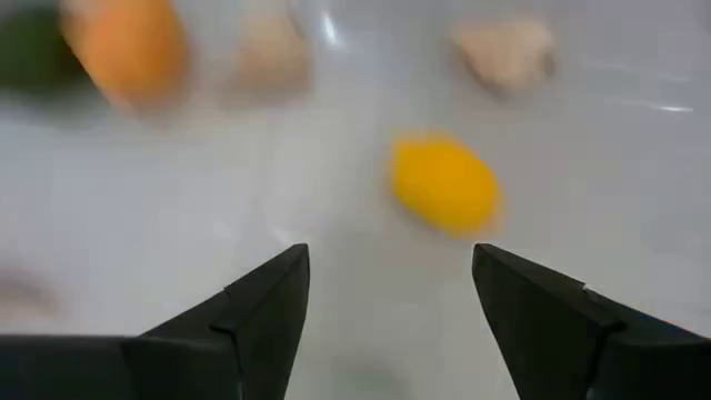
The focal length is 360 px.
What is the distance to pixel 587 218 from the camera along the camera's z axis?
0.24m

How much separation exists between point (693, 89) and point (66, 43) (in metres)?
0.41

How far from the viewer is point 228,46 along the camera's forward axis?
247 mm

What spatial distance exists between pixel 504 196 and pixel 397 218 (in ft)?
0.25

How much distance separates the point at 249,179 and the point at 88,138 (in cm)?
11.0

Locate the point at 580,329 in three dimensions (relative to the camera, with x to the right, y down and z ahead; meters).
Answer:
(0.038, 0.022, 0.062)

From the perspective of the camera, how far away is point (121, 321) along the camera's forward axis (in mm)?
224

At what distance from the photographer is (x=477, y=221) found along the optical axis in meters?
0.20

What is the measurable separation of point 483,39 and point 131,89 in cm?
21.4

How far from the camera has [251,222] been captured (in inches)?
9.22

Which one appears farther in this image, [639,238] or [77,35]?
[639,238]

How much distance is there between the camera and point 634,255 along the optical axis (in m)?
0.24

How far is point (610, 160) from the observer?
0.25 m

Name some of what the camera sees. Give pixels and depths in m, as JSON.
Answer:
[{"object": "yellow lemon", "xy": [446, 186], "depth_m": 0.198}]

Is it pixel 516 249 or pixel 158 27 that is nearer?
pixel 158 27

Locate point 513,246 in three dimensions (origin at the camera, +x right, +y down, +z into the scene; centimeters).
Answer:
(10.4, 2.9, 24.0)

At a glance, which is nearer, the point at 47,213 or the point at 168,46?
the point at 168,46

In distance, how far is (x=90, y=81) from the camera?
215 millimetres
